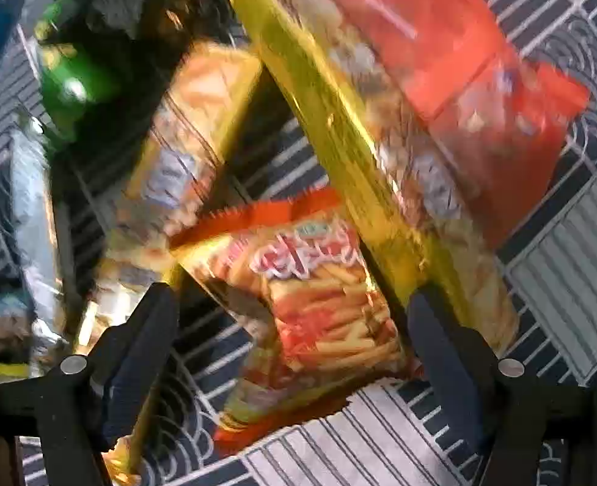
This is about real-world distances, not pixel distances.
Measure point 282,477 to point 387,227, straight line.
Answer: They're about 12.2cm apart.
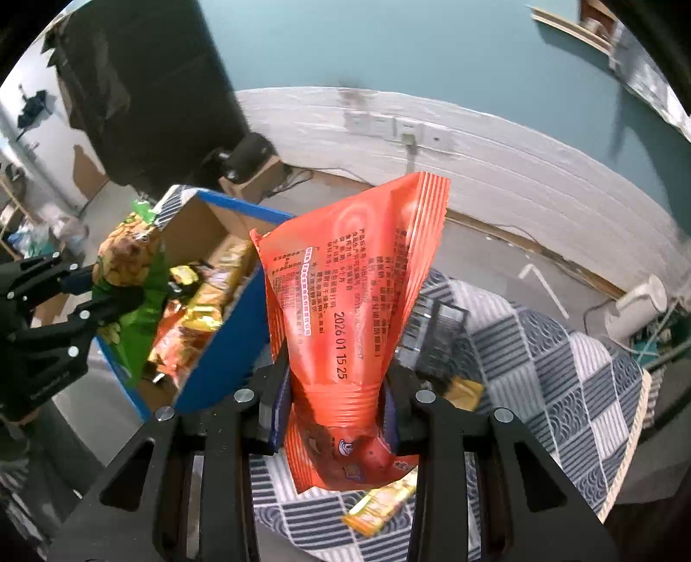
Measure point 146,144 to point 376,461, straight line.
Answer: They're about 104.4cm apart.
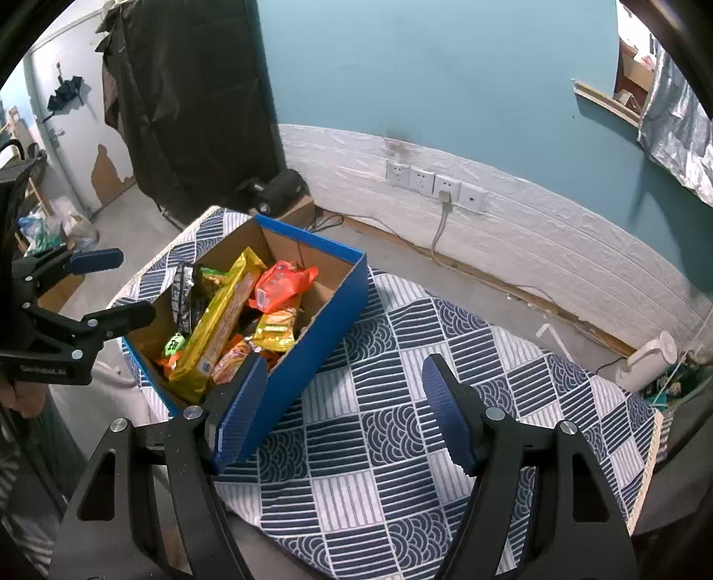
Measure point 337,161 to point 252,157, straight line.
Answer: They're about 35.0cm apart.
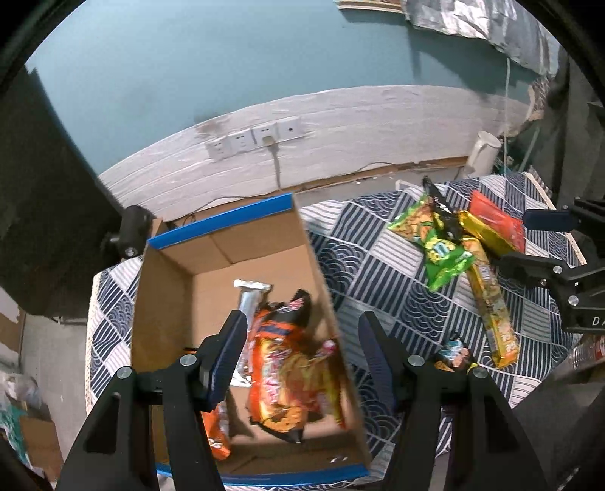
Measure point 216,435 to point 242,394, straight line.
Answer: They're about 7.6cm apart.
